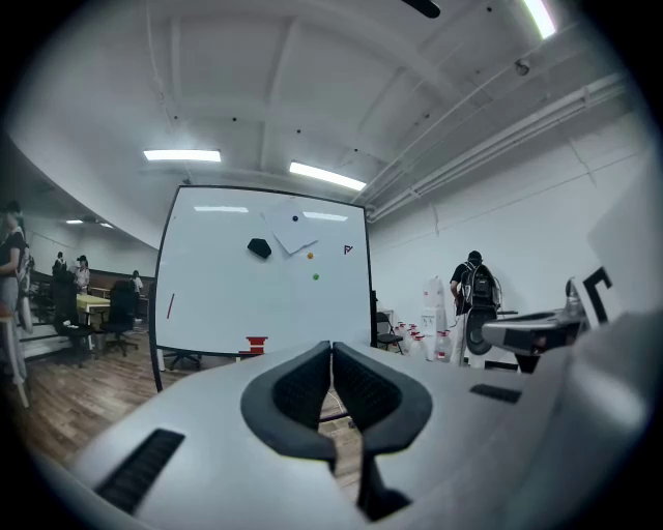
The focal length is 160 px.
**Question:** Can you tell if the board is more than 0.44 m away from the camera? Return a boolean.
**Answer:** true

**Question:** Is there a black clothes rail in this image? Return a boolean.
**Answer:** false

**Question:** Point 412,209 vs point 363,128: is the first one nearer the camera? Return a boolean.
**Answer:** false

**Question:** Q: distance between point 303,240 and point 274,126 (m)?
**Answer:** The direct distance between point 303,240 and point 274,126 works out to 2.71 m.

